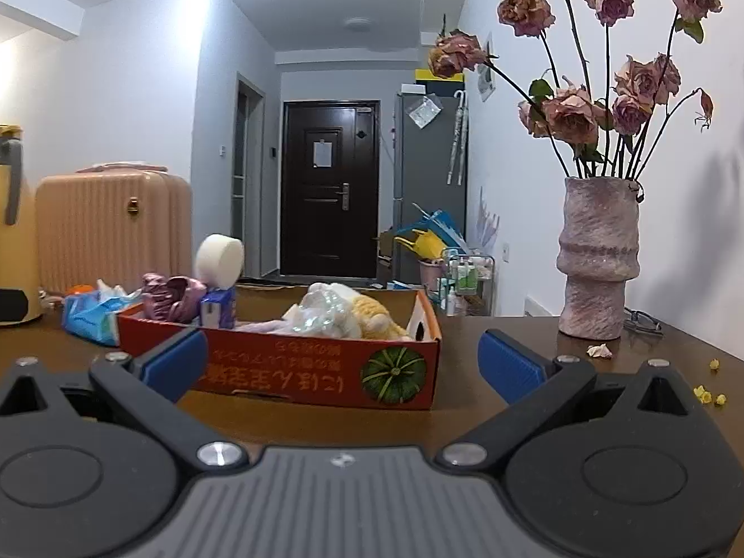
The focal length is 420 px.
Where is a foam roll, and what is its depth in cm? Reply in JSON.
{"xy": [220, 255], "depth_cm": 45.2}
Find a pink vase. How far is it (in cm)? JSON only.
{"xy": [600, 237], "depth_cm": 51.5}
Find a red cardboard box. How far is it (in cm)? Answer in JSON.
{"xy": [375, 374], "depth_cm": 36.3}
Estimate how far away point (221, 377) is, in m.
0.38
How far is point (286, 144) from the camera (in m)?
5.04
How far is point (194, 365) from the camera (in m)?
0.12
